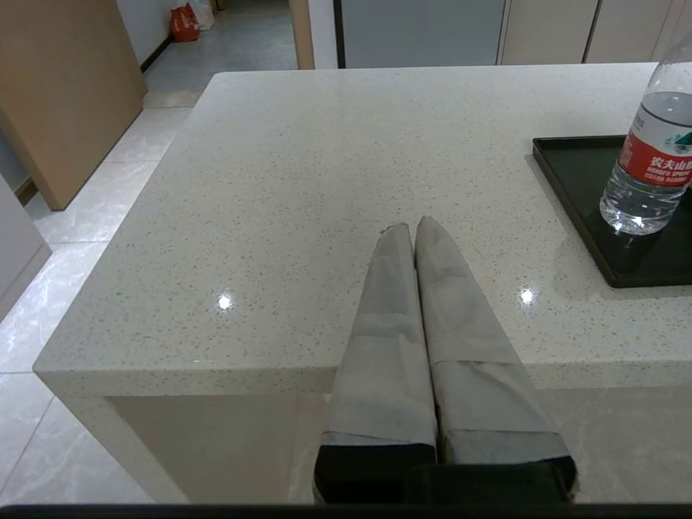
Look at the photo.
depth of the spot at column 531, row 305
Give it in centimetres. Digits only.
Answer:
39.5
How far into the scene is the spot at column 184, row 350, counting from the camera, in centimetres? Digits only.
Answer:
37.5
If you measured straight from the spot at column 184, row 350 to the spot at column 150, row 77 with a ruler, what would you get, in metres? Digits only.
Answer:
3.223
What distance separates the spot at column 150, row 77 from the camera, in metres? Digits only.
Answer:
3.115
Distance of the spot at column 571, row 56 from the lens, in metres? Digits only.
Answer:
1.858
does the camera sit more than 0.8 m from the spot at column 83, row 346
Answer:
No
